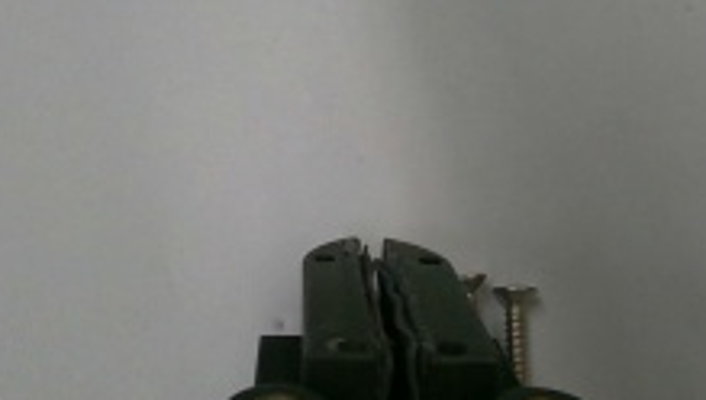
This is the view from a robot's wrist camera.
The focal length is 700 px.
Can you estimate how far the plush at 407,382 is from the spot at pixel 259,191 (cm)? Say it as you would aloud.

Can't see any plush.

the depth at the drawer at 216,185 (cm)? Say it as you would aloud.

Not found.

